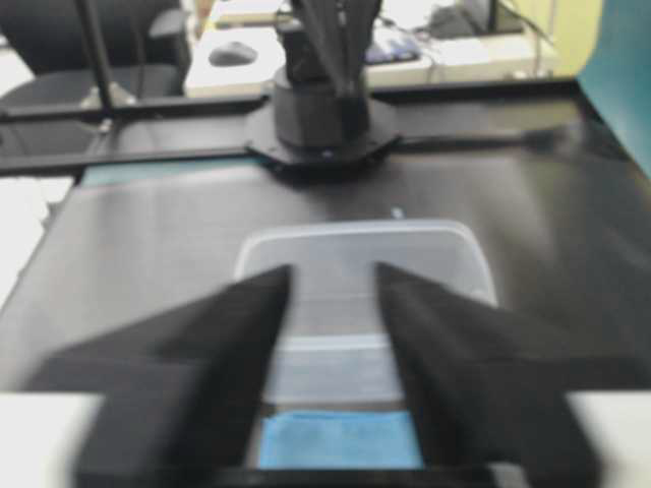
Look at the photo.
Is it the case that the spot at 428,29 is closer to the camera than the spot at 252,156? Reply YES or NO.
NO

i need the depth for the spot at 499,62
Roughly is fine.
around 45 inches

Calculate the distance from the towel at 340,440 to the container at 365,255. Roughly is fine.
around 7 inches

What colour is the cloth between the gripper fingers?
Light blue.

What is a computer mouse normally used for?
It is used to move a pointer and click on things on a computer screen.

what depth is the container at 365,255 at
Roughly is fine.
around 23 inches

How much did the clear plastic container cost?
The photo doesn't show what the container cost, so I can't tell.

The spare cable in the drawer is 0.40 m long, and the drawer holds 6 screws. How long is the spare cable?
0.40 m.

